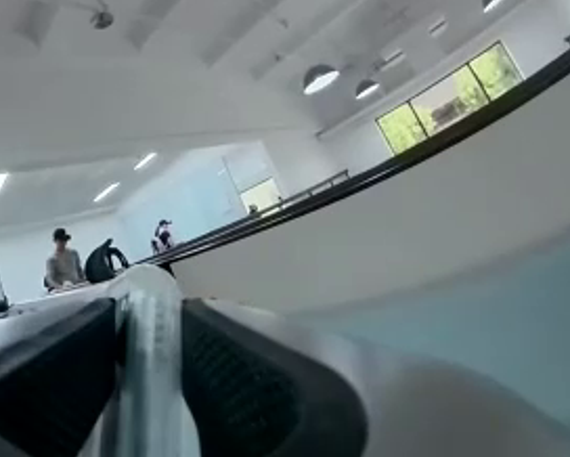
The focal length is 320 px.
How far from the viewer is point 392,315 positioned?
669 mm

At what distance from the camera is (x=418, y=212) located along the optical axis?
0.688m

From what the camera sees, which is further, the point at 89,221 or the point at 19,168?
the point at 89,221

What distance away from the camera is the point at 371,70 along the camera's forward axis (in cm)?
594.2

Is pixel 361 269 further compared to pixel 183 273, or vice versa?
pixel 183 273

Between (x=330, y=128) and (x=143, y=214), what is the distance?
4.129 m

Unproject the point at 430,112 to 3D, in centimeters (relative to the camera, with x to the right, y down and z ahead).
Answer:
(293.1, -205.1, 614.8)

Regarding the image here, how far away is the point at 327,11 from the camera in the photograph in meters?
4.603

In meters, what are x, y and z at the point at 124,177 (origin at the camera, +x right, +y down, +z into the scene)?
(-2.747, -0.820, 5.003)

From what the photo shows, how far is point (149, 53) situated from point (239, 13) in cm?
146.3

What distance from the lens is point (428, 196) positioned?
2.202ft

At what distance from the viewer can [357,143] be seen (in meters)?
6.597

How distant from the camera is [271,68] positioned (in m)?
5.331

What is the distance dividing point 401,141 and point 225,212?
3.777 metres

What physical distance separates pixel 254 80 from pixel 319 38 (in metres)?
1.375

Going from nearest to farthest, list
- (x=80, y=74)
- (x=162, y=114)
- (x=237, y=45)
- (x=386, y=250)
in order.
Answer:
(x=386, y=250)
(x=80, y=74)
(x=162, y=114)
(x=237, y=45)

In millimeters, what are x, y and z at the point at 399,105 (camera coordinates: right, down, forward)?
(2385, -2275, 6316)

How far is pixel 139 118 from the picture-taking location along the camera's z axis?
3.090 metres

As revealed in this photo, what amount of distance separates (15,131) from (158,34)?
2.294 m

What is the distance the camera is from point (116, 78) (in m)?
2.896

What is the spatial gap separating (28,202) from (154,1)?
4.001 metres

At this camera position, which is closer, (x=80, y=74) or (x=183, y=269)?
(x=183, y=269)

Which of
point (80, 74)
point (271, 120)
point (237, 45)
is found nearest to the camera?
point (80, 74)
